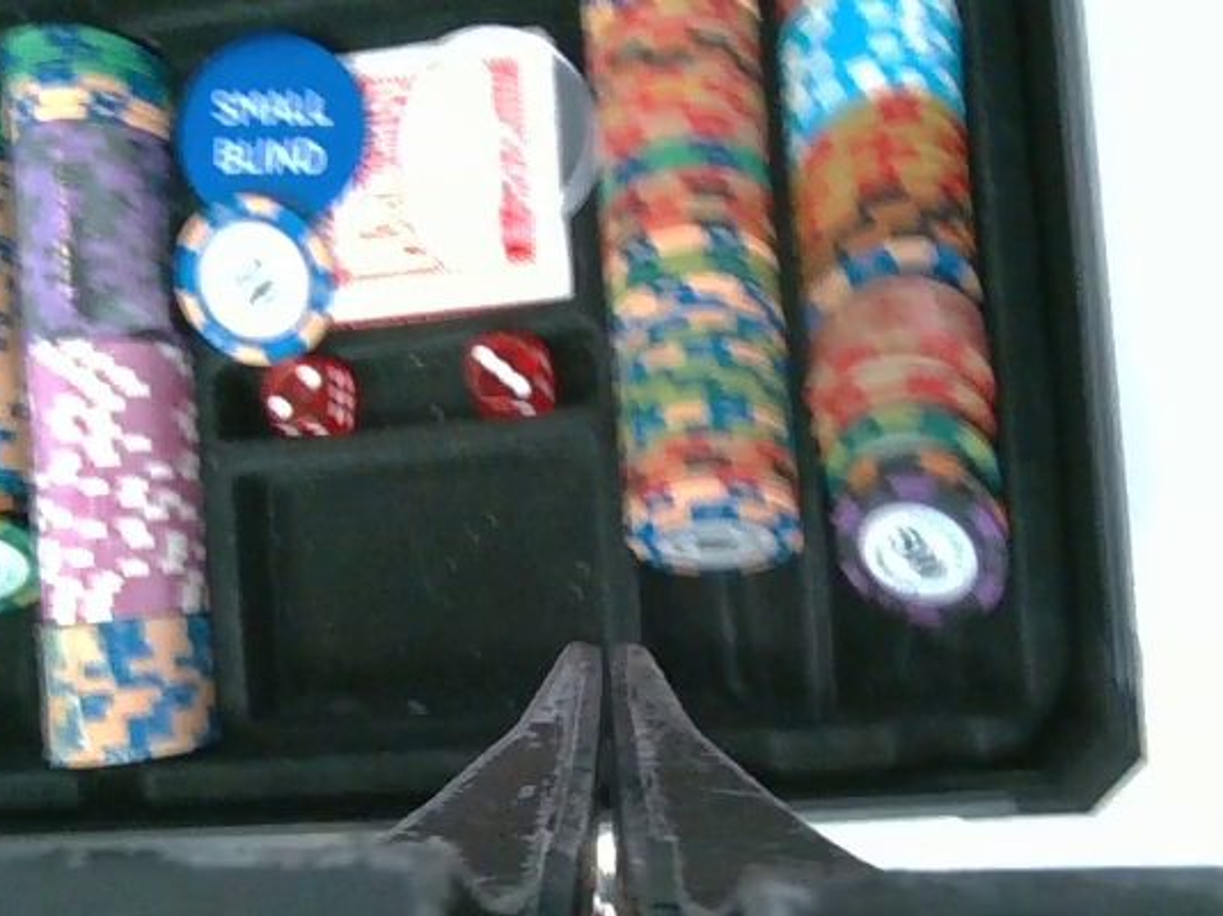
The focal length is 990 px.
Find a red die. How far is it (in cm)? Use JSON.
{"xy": [308, 390], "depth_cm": 25.2}
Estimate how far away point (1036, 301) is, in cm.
21.7
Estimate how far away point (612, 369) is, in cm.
23.8
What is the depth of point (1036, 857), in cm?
25.2
